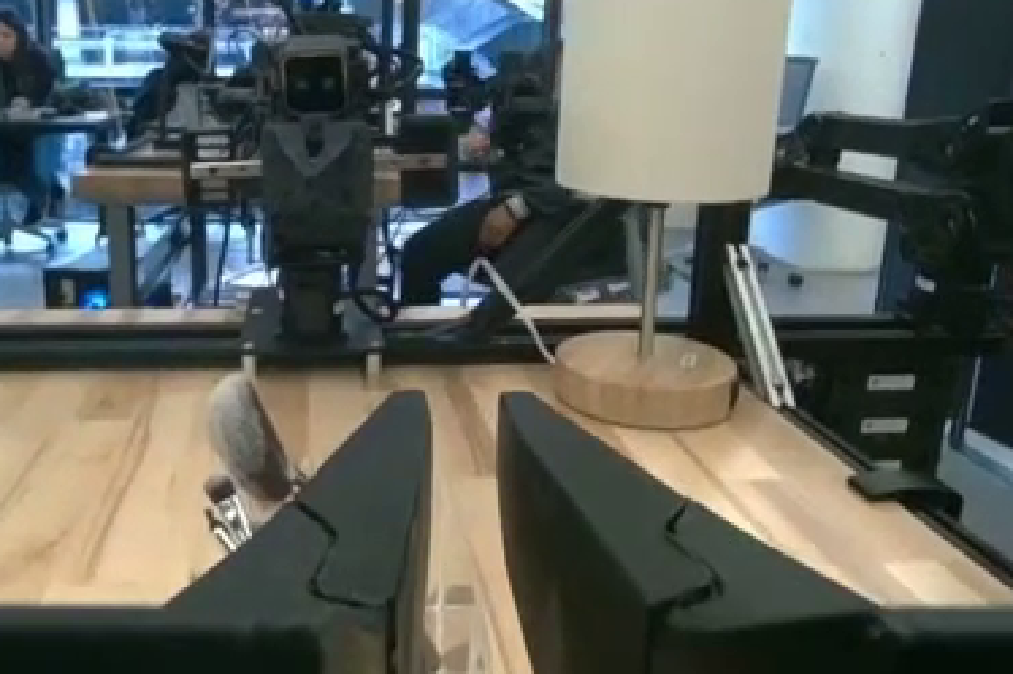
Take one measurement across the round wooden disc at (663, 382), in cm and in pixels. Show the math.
Real size ≈ 13.6 cm
Edges: (557, 376), (736, 387)
Apparent size = √((736 - 557)² + (387 - 376)²) = 179 px
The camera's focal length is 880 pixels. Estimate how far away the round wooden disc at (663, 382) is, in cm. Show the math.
Depth = focal length · real size / apparent size = 880 · 13.6 / 179 = 66.9 cm
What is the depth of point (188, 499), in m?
0.548
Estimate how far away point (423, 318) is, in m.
0.860
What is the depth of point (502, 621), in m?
0.431
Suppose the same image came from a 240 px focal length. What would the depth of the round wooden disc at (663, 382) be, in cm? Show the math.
Depth = focal length · real size / apparent size = 240 · 13.6 / 179 = 18.2 cm
